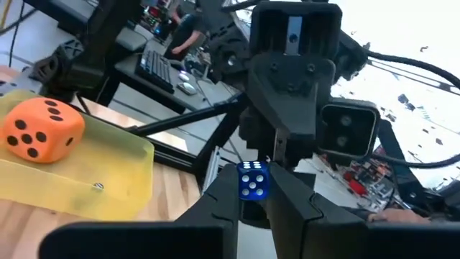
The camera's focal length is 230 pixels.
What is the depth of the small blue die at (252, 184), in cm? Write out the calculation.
Real span ≈ 1.6 cm
Endpoints: (252, 162), (252, 200)
Apparent span = 200 - 162 = 38 px
Depth = focal length × real span / apparent span = 230 × 1.6 / 38 = 9.7 cm
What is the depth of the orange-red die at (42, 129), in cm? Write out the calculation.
Real span ≈ 10.5 cm
Endpoints: (35, 161), (50, 99)
Apparent span = √((50 - 35)² + (161 - 99)²) = 64 px
Depth = focal length × real span / apparent span = 230 × 10.5 / 64 = 37.7 cm
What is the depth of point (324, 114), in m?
0.206
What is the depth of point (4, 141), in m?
0.358
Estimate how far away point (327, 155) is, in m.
0.214
